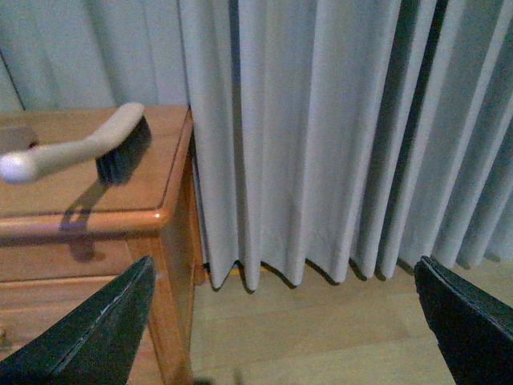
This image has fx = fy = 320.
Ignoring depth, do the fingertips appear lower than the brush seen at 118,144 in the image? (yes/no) yes
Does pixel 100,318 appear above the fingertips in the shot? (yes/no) no
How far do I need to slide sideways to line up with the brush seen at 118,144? left by 19.0 centimeters
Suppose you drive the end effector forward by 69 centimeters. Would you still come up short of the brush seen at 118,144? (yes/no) no
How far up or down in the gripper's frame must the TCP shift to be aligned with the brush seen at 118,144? down by 8.0 centimeters
